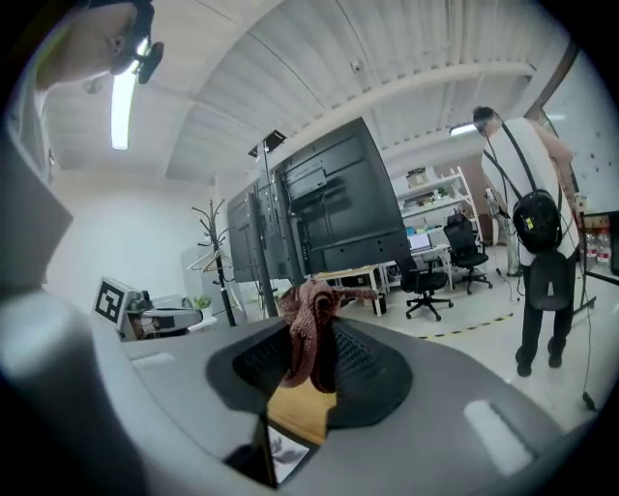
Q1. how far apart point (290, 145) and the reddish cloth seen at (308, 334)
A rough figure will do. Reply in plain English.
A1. Measured point to point, point (290, 145) and the reddish cloth seen at (308, 334) are 2535 mm apart.

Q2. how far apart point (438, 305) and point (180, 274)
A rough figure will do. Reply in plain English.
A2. Measured point to point, point (438, 305) and point (180, 274) are 3631 mm apart.

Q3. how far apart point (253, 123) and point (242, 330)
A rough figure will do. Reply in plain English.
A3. Measured point to point, point (253, 123) and point (242, 330) are 2363 mm apart.

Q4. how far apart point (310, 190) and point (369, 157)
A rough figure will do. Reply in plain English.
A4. Measured point to point, point (310, 190) and point (369, 157) are 299 mm apart.

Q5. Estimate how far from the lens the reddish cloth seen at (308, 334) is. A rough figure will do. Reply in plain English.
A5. From where the picture was taken, the reddish cloth seen at (308, 334) is about 92 mm away.

